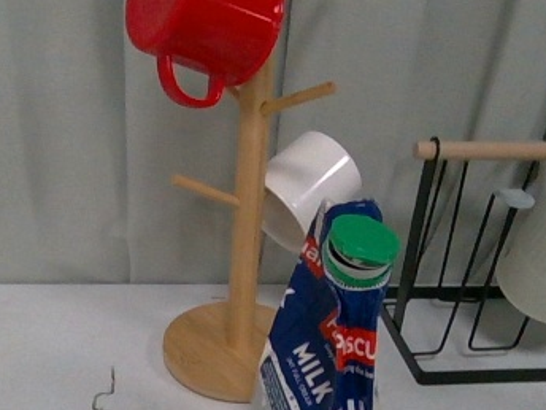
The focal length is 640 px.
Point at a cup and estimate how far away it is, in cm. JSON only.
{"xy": [205, 7], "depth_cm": 34.1}
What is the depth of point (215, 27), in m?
0.349
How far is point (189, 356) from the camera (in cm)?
51.1
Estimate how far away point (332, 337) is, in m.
0.296
